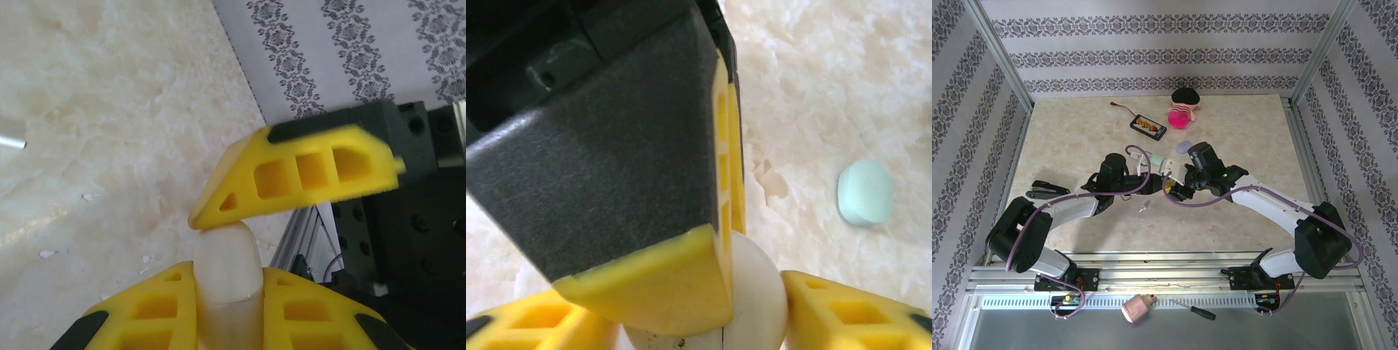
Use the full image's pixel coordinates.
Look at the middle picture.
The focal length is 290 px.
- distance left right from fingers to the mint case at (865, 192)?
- Best guess: 144 mm right.
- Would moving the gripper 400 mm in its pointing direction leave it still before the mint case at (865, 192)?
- no
